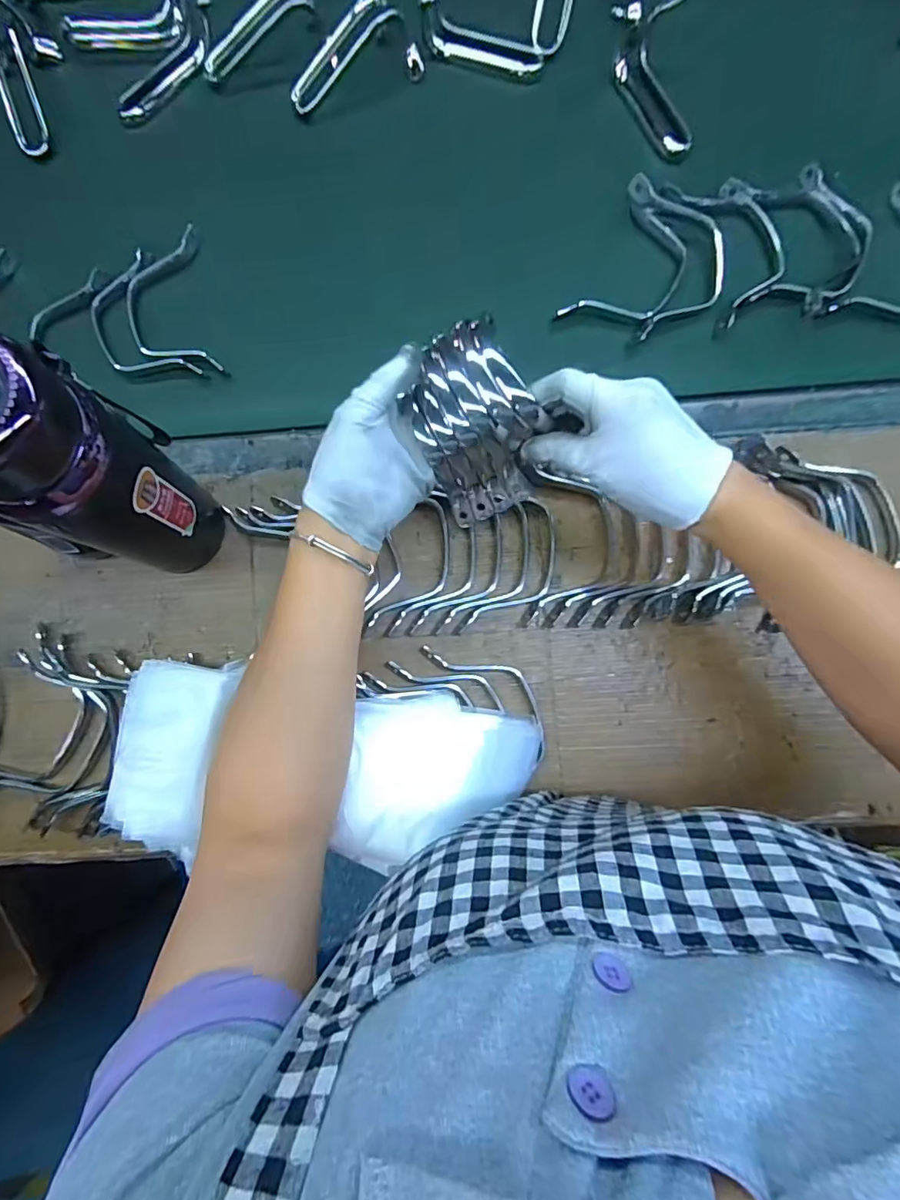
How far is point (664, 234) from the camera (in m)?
0.44
